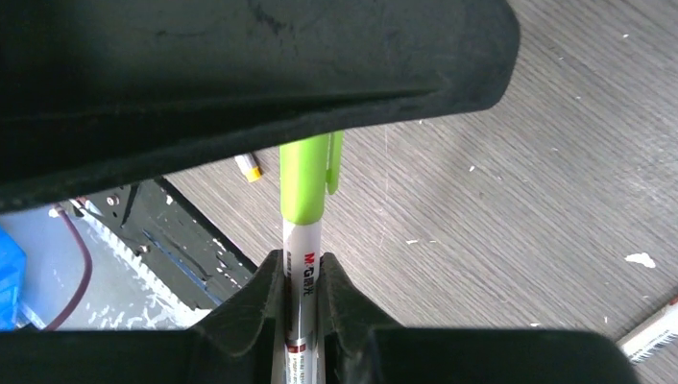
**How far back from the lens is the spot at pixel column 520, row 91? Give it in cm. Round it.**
Roughly 19 cm

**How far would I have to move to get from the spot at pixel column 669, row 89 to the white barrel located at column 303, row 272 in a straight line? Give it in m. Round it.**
Roughly 0.16 m

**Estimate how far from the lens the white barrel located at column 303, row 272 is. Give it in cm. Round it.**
Roughly 11 cm

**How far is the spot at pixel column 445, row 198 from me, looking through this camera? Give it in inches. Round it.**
Roughly 9 in

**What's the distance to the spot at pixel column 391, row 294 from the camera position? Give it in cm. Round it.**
Roughly 27 cm

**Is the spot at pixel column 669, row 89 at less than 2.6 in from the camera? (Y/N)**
N

